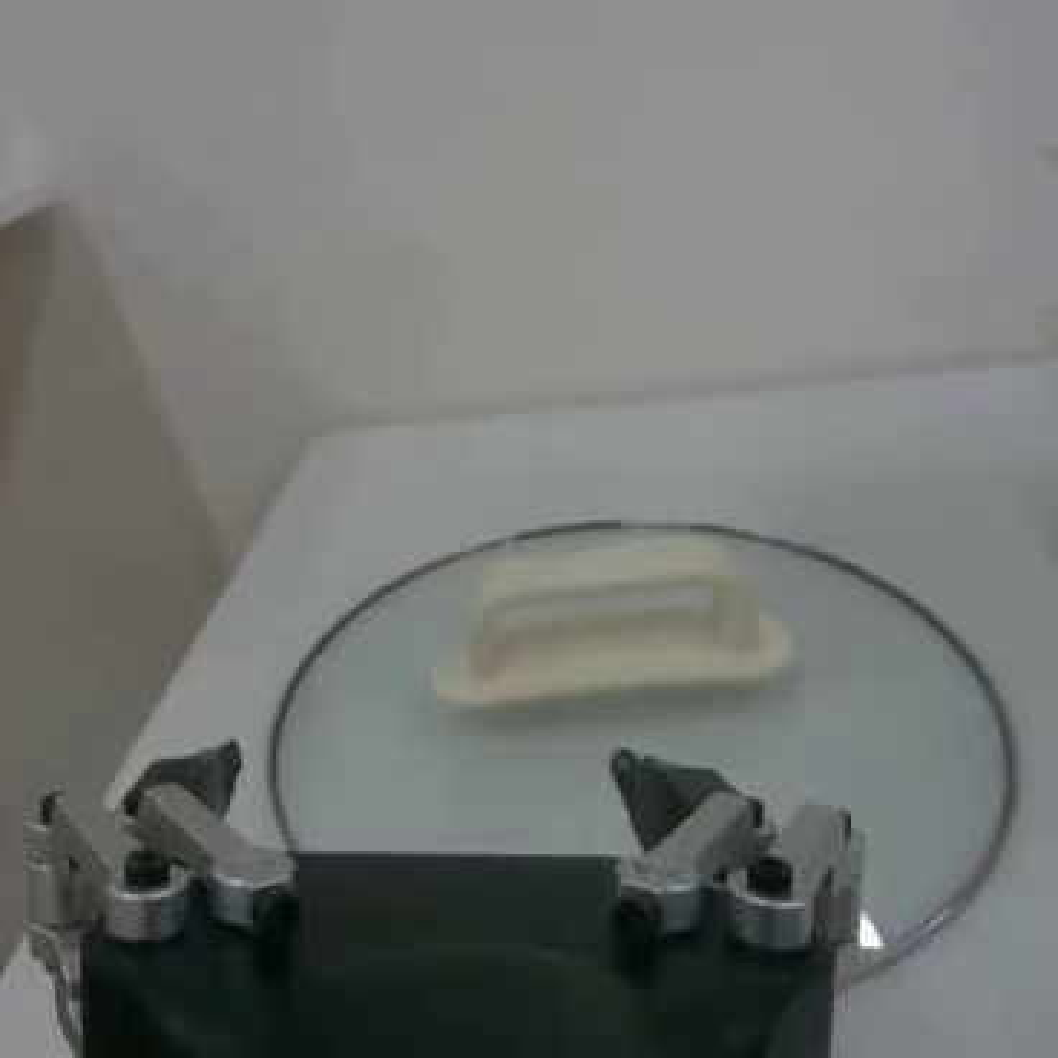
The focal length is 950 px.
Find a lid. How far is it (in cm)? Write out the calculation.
Position in the image: (872, 731)
Endpoints: (321, 643), (1013, 804)
Size in the image = sqrt((1013 - 321)^2 + (804 - 643)^2) = 710 px
Physical size ≈ 28.8 cm
Depth = focal length * physical size / size in the image = 950 * 28.8 / 710 = 38.5 cm
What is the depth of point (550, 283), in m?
0.634
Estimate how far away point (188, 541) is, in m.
0.788
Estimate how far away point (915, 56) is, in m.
0.536
